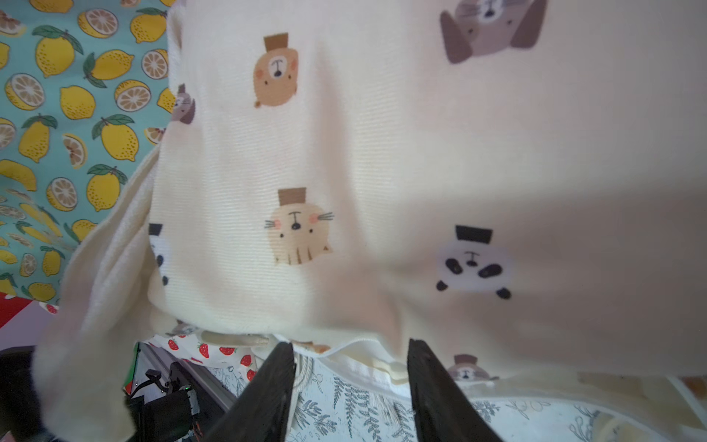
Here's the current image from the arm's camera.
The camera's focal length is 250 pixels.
Input: i need the depth for the surface at (299,273)
Answer in millimeters. Number only.
Output: 130
Input: I wonder if the surface at (544,181) is further away from the camera than the surface at (193,37).
Output: No
Input: the surface at (127,231) or the surface at (540,172) nearer to camera
Output: surface at (540,172)
Input: Guess how far the surface at (423,401) is from the lens. Answer in millimeters. Number only.
Output: 79
Input: How far away from the viewer does the surface at (550,405) sit (millimeters)? Number only.
Output: 161
